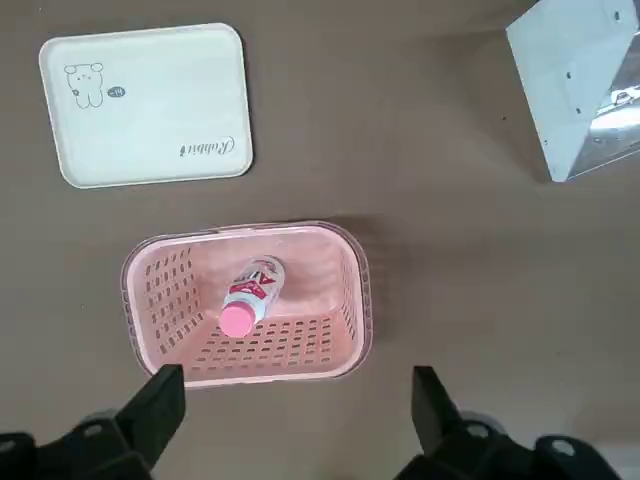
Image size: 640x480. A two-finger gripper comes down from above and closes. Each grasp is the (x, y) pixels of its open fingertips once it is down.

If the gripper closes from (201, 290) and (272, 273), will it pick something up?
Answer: No

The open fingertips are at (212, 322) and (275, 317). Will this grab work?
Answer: Yes

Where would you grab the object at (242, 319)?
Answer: [[212, 320], [275, 308]]

